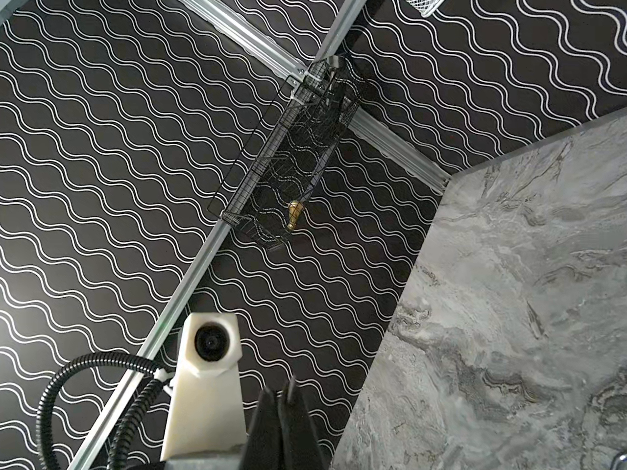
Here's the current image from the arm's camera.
Need depth of the surface at (410, 256) from the camera.
A) 81.3 cm
B) 56.5 cm
A) 81.3 cm
Need depth of the surface at (4, 62) from the camera.
A) 84.0 cm
B) 54.3 cm
B) 54.3 cm
Need depth of the surface at (56, 86) from the camera.
A) 264.3 cm
B) 122.9 cm
C) 57.1 cm
C) 57.1 cm
Need depth of the surface at (183, 229) from the camera.
A) 33.6 cm
B) 117.3 cm
C) 62.8 cm
D) 18.0 cm
C) 62.8 cm
